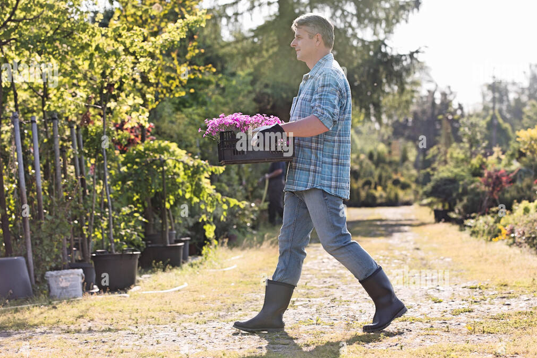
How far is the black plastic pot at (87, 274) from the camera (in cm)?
741.4
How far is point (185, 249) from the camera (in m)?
10.312
